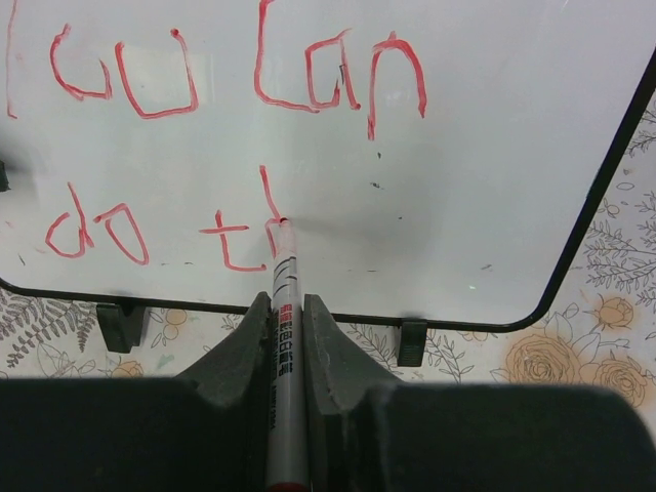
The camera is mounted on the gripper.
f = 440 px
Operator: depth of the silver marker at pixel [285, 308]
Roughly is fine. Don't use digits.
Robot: Thirteen centimetres.
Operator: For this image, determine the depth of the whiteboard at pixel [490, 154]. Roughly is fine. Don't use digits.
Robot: Seventeen centimetres.
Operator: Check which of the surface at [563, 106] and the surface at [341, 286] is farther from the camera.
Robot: The surface at [341, 286].
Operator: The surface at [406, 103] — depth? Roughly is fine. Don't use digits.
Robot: Sixteen centimetres.
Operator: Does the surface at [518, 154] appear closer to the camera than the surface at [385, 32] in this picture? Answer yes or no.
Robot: No.
